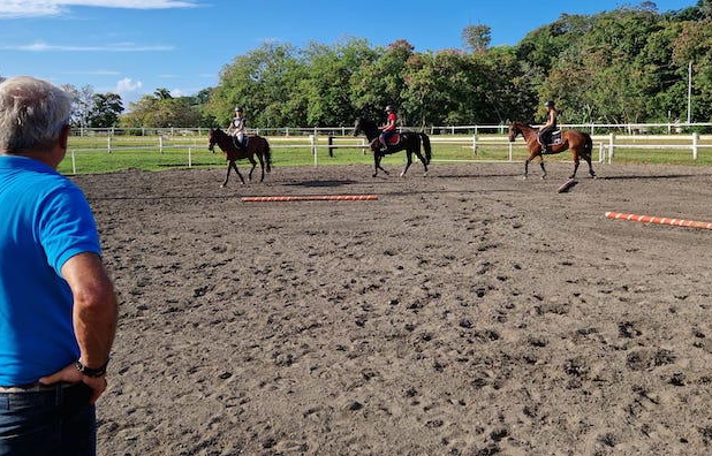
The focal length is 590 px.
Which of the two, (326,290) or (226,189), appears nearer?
(326,290)

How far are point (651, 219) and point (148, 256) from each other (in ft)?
26.8

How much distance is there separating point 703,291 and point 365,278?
364cm

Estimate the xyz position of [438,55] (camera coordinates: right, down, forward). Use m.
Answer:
(8.16, -17.09, 57.81)

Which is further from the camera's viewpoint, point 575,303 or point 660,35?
point 660,35

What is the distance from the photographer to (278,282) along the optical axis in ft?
22.9

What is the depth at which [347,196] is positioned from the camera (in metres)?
13.8

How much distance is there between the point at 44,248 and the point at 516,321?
178 inches

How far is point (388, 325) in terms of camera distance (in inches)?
215

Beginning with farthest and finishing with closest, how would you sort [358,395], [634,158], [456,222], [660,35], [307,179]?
[660,35], [634,158], [307,179], [456,222], [358,395]

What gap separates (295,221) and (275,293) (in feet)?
15.4

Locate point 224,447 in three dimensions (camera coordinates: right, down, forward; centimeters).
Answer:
(-79, 131, 352)

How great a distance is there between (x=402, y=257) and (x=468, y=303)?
2180mm

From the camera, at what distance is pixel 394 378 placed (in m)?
4.39

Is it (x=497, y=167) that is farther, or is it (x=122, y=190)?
(x=497, y=167)

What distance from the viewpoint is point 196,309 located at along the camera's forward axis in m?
6.02

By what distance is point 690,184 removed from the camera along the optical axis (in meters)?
15.8

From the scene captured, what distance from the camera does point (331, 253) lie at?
8.44 m

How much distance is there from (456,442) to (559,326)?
2.22m

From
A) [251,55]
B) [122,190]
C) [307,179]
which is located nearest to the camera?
[122,190]

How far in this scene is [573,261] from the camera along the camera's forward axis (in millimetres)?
7710

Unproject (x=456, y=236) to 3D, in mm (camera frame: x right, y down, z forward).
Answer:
(1622, 136, 9472)

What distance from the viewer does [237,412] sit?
12.9ft
